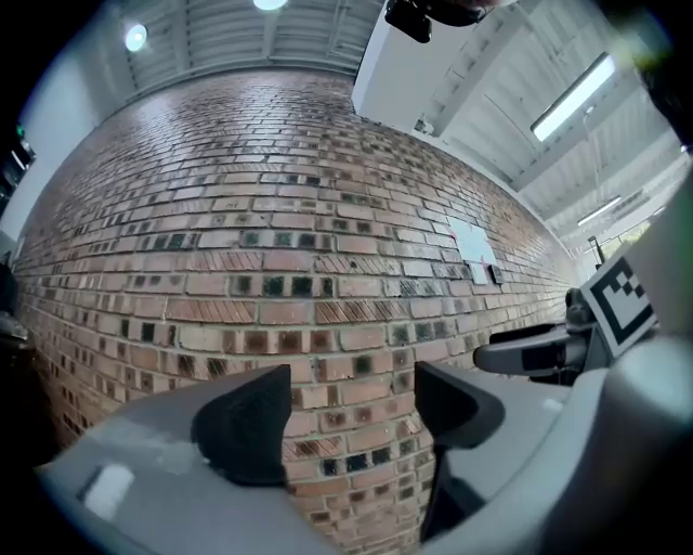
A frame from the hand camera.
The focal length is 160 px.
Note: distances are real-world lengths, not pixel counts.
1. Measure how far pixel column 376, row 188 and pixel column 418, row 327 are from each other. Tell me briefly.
Around 49.8 cm.
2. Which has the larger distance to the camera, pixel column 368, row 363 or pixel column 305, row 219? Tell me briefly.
Farther: pixel column 305, row 219
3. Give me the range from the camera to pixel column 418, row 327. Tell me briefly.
It's roughly 41.1 cm from the lens.
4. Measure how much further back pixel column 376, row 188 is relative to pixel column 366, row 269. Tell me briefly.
About 12.5 cm further away.
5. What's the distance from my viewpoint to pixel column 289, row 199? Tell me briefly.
It's about 43.8 cm away.
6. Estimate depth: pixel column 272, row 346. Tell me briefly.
The camera is 30.9 cm from pixel column 272, row 346.
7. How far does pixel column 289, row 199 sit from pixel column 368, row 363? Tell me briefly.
That's roughly 49.0 cm.
